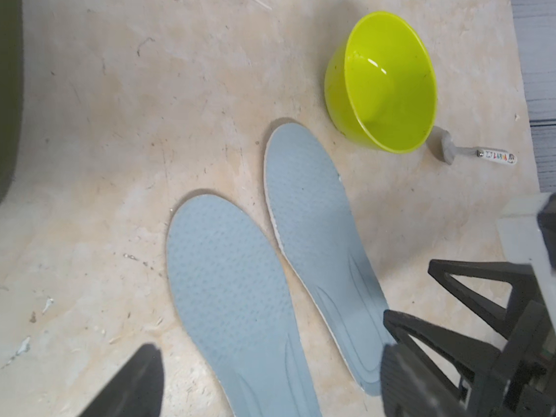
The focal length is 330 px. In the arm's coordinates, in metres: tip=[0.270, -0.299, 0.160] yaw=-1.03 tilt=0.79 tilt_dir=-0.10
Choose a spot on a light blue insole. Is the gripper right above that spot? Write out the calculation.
Light blue insole: pixel (223, 267)
Spot straight below the gripper: (147, 275)
Error right in the picture ≈ 0.053 m
Error up in the picture ≈ 0.001 m
Picture right, in the arm's axes = (cos(yaw), sin(yaw)) = (cos(-1.03), sin(-1.03)) = (0.515, -0.857)
Picture up, in the arm's axes = (-sin(yaw), cos(yaw)) = (0.857, 0.515)
Move = error right * picture right + error up * picture up = 0.053 * (0.515, -0.857) + 0.001 * (0.857, 0.515) = (0.028, -0.045) m
Target = tip + move = (0.270, -0.299) + (0.028, -0.045) = (0.298, -0.344) m
Length of the move = sqrt(0.028^2 + (-0.045)^2) = 0.053 m
Lined up (within 0.02 m)? 0.053 >= 0.02, so no
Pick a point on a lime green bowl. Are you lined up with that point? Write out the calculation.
Lime green bowl: pixel (380, 87)
Spot straight below the gripper: (147, 275)
Error right in the picture ≈ 0.208 m
Error up in the picture ≈ 0.150 m
Picture right, in the arm's axes = (cos(yaw), sin(yaw)) = (cos(-1.03), sin(-1.03)) = (0.515, -0.857)
Picture up, in the arm's axes = (-sin(yaw), cos(yaw)) = (0.857, 0.515)
Move = error right * picture right + error up * picture up = 0.208 * (0.515, -0.857) + 0.150 * (0.857, 0.515) = (0.236, -0.101) m
Target = tip + move = (0.270, -0.299) + (0.236, -0.101) = (0.506, -0.400) m
Length of the move = sqrt(0.236^2 + (-0.101)^2) = 0.257 m
Lined up (within 0.02 m)? 0.257 >= 0.02, so no
